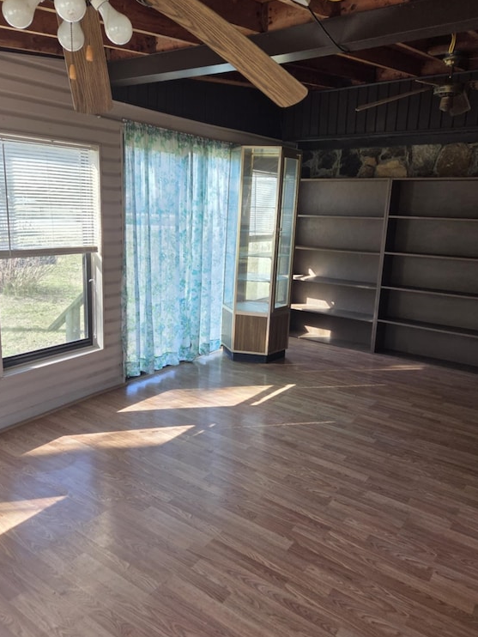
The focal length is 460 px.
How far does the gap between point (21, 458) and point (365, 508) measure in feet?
7.40

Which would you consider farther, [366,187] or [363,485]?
[366,187]

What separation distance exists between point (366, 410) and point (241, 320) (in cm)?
172

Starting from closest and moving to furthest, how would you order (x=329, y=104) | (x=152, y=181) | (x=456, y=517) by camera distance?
(x=456, y=517) < (x=152, y=181) < (x=329, y=104)

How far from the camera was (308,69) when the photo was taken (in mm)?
4259

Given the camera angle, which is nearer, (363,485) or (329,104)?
(363,485)

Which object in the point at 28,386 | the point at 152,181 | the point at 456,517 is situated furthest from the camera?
the point at 152,181

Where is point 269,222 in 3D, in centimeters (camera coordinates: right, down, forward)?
(33, -104, 497)

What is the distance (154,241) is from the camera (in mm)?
4441

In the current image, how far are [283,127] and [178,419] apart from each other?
3939mm

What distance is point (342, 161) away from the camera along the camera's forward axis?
592 cm

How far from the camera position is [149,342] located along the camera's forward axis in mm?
4601

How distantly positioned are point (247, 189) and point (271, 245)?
0.65 metres

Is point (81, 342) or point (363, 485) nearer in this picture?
point (363, 485)

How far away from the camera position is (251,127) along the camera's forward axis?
5.32 m

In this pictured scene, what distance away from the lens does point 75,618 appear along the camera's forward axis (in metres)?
1.97

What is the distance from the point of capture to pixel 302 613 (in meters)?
2.05

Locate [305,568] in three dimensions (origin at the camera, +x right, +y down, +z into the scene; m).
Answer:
(0.33, 1.23, 2.30)

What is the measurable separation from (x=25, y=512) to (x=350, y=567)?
1.77 meters

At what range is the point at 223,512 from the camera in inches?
105

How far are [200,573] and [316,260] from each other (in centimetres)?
466

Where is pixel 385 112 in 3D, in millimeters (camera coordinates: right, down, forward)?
(1598, -2241, 4976)

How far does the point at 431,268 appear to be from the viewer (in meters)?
5.45
